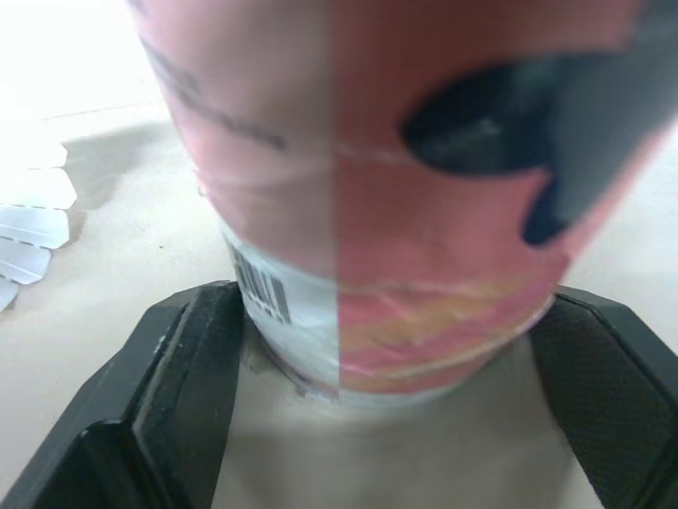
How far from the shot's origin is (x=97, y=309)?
3.92 inches

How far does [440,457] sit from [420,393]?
0.044ft

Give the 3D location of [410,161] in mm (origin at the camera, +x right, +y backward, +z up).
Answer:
(11, -64, 15)

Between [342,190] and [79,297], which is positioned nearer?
[342,190]

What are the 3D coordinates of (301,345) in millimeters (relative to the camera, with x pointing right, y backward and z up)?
(-7, -71, -15)

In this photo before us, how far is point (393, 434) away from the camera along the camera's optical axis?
0.085 meters

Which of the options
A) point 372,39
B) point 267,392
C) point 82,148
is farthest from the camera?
point 82,148

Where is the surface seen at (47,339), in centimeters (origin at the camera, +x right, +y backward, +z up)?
(-7.1, -9.9, -2.0)

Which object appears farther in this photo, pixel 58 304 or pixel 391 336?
pixel 58 304

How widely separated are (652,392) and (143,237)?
0.386 feet

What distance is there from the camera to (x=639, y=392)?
2.46 inches

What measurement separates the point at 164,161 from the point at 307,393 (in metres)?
0.088

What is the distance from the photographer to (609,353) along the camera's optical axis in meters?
0.069

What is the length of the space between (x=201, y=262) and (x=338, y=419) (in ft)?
0.181

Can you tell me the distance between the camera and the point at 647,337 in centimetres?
6.7

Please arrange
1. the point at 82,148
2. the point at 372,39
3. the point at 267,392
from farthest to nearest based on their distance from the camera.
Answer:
the point at 82,148
the point at 267,392
the point at 372,39

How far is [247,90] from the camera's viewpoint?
0.215ft

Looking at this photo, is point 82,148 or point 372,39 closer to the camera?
point 372,39

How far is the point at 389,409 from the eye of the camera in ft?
0.283

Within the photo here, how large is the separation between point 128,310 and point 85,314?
0.035ft

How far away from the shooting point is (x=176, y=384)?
0.061 meters

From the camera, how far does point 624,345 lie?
0.066m
